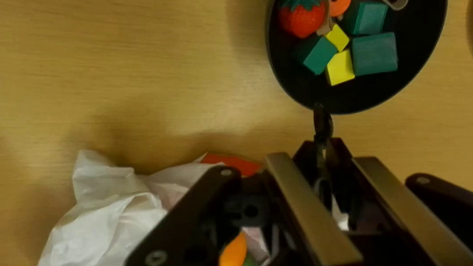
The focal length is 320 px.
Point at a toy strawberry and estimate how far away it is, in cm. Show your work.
Pixel: (303, 6)
Edge pixels: (282, 1), (322, 22)
Size in pixels = √((322 − 282)² + (22 − 1)²) = 45 px
Physical size ≈ 4.1 cm
Distance = focal length × physical size ÷ size in pixels = 320 × 4.1 ÷ 45 = 29.2 cm
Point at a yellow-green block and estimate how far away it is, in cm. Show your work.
Pixel: (340, 66)
Edge pixels: (326, 72), (352, 63)
Size in pixels = √((352 − 326)² + (72 − 63)²) = 28 px
Physical size ≈ 2.8 cm
Distance = focal length × physical size ÷ size in pixels = 320 × 2.8 ÷ 28 = 32.0 cm
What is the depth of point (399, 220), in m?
0.092
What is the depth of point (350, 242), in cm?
7.8
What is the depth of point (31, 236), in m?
0.380
